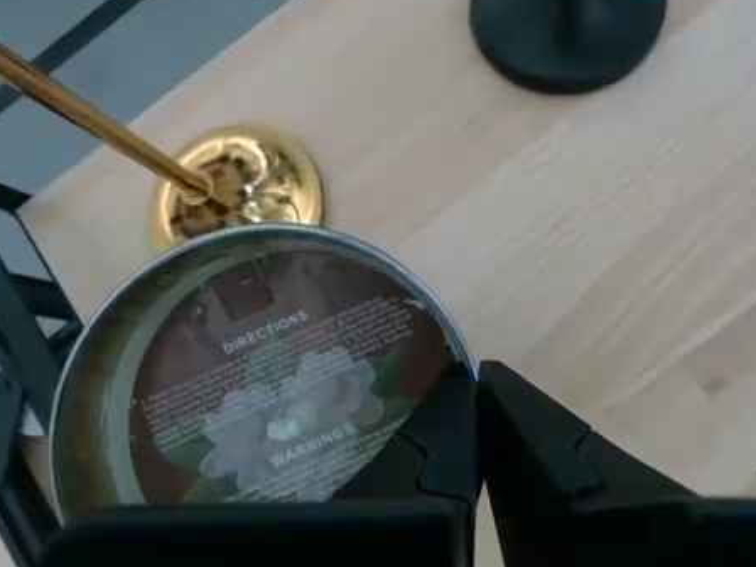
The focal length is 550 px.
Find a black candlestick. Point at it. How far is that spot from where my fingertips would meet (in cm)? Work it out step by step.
Where the fingertips would meet: at (468, 381), depth ~ 11.0 cm
Black candlestick: at (566, 27), depth ~ 18.2 cm
Ahead = object depth - fingertip depth = 18.2 - 11.0 = 7.2 cm
Right of the fingertips ~ 3.9 cm
Down from the fingertips ~ -10.5 cm
Total distance = sqrt(ahead**2 + right**2 + down**2) = sqrt(7.2**2 + 3.9**2 + (-10.5)**2) = 13.3 cm
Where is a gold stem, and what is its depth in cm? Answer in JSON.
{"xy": [29, 76], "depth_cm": 10.9}
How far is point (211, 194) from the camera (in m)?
0.18
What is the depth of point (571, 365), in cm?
17.6
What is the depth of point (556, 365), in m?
0.18
